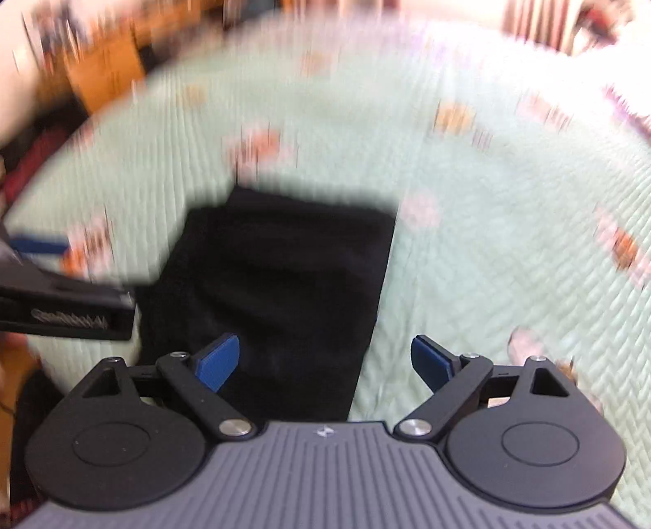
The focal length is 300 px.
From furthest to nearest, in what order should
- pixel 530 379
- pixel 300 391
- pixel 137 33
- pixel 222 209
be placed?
1. pixel 137 33
2. pixel 222 209
3. pixel 300 391
4. pixel 530 379

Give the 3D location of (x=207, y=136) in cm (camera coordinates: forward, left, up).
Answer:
(52.5, 22.7, 24.7)

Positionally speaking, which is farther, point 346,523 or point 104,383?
point 104,383

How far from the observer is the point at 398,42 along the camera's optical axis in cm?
90.7

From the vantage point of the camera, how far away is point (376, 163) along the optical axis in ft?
1.403

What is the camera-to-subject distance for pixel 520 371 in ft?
0.262

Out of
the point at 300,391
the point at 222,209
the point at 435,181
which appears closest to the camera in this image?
the point at 300,391

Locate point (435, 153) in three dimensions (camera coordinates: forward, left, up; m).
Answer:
(0.439, -0.173, 0.175)

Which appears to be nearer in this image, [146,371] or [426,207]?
[146,371]

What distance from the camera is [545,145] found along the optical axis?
0.459m

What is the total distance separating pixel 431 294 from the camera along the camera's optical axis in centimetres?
29.6

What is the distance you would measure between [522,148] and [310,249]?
1.477 feet

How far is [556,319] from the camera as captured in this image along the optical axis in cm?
26.1

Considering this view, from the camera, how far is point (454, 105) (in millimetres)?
547

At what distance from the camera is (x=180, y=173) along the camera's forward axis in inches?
18.06

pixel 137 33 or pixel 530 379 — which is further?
pixel 137 33

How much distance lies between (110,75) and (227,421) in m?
1.754

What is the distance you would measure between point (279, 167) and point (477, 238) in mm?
293

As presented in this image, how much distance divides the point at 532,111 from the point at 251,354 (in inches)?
30.76

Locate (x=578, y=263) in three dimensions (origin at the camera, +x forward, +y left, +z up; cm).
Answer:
(29.9, -33.0, 0.2)

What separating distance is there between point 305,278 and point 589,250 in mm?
387

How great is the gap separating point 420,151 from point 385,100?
7.91 inches

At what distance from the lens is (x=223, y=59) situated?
2.962 feet
